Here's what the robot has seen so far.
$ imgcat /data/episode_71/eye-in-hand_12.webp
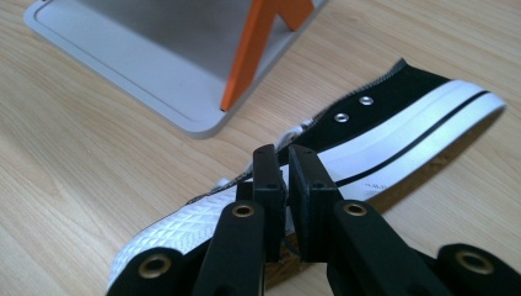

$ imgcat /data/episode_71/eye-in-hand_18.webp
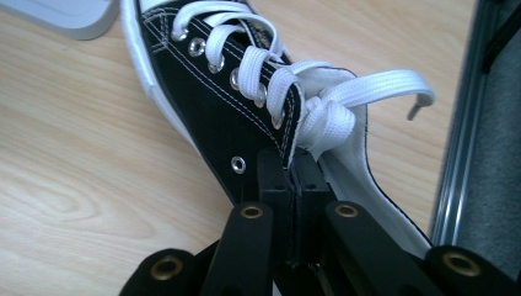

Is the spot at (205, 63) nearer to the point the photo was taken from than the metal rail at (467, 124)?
yes

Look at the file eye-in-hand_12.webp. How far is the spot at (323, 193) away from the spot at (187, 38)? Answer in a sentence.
I get 23.5 centimetres.

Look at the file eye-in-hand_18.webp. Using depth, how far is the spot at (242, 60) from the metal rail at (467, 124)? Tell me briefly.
Straight line: 21.1 centimetres.

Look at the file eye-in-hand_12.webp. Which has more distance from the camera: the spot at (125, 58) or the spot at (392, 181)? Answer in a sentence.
I think the spot at (125, 58).

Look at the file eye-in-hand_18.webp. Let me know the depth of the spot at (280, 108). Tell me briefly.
Approximately 10.1 centimetres.

